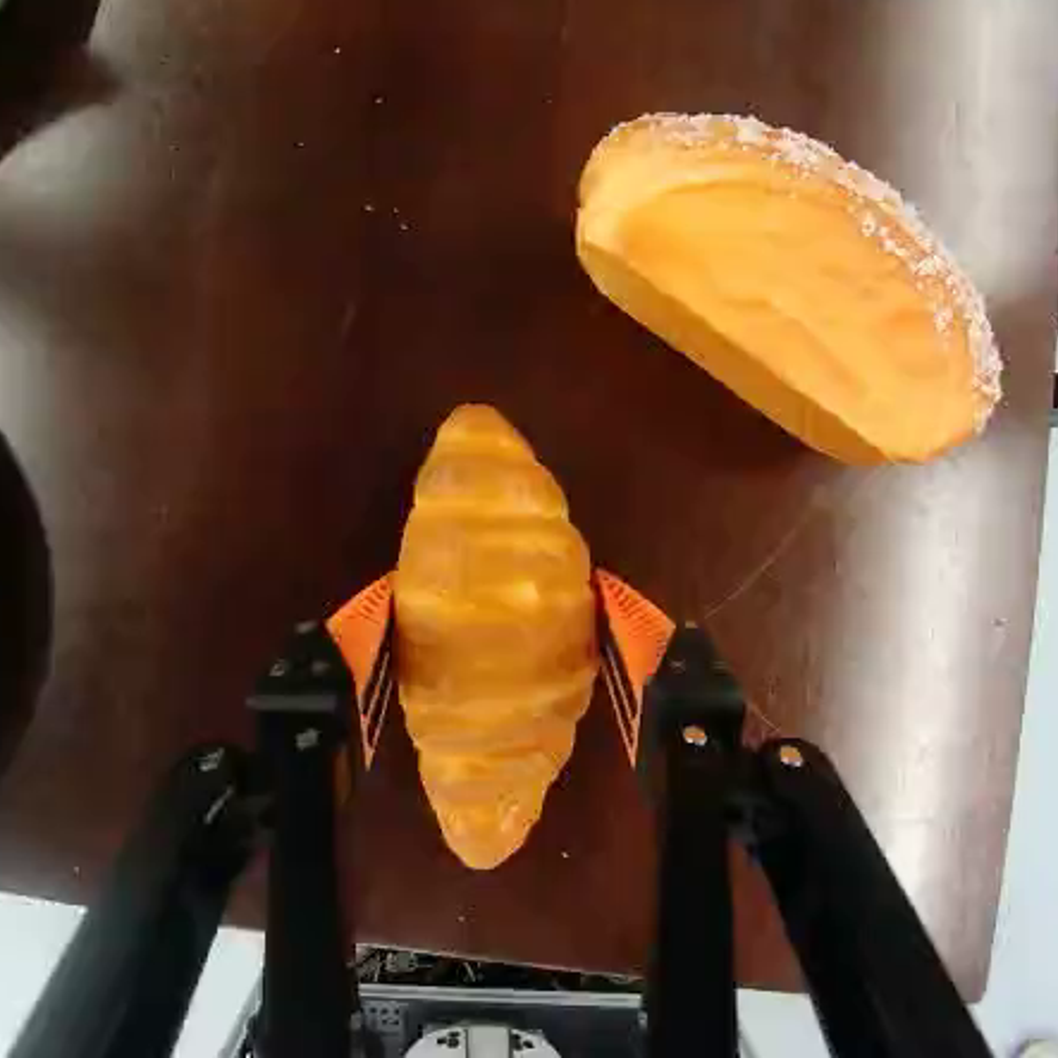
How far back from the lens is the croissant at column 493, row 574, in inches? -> 6.2 inches.
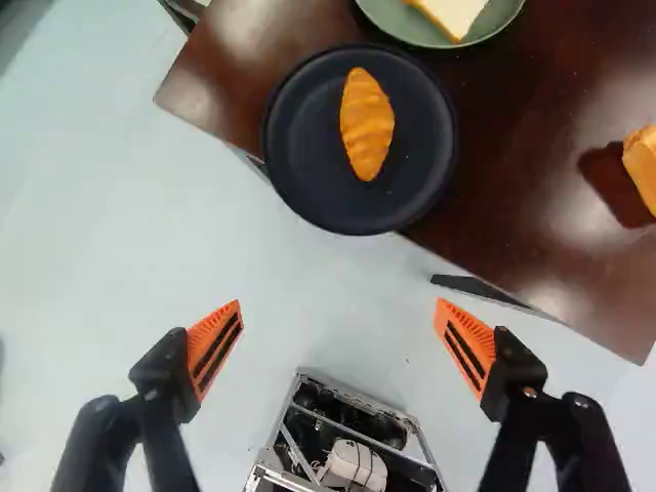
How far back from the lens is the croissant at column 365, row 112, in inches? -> 11.7 inches.
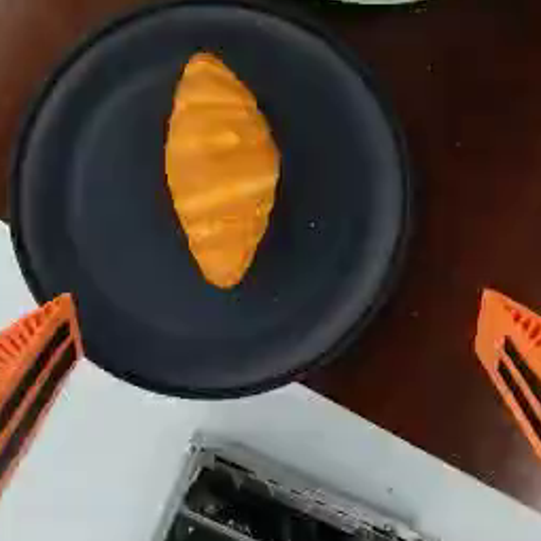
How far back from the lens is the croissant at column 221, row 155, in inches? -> 11.4 inches.
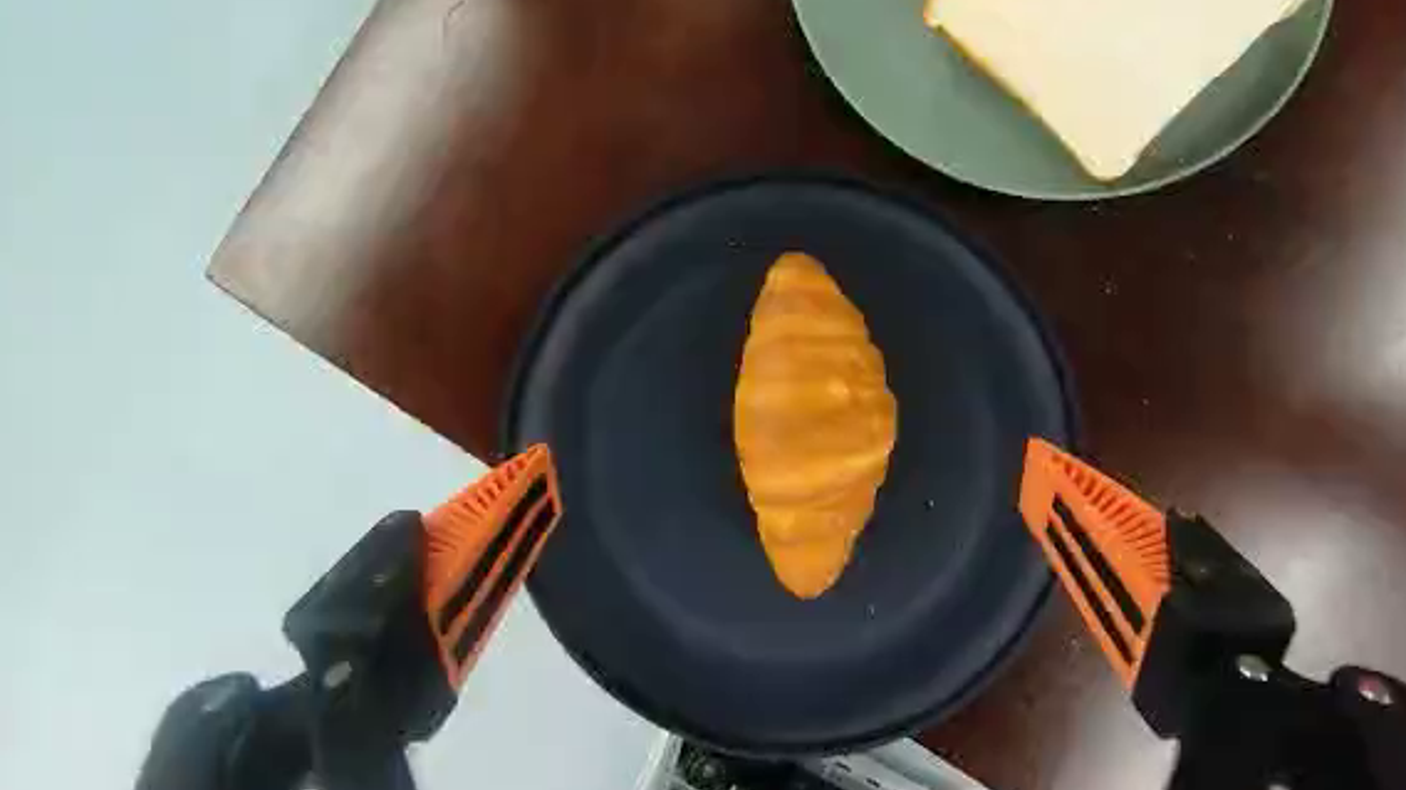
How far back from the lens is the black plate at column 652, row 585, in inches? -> 10.7 inches.
